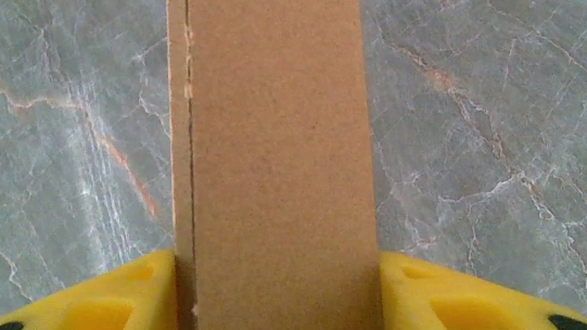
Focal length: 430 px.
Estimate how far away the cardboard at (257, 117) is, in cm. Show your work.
Actual span ≈ 4.1 cm
Endpoints: (172, 121), (366, 112)
Span in pixels = √((366 - 172)² + (121 - 112)²) = 194 px
Distance = focal length · actual span / span in pixels = 430 · 4.1 / 194 = 9.1 cm
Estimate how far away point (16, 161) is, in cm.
23.8
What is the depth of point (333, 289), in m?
0.085
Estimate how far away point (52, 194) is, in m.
0.234
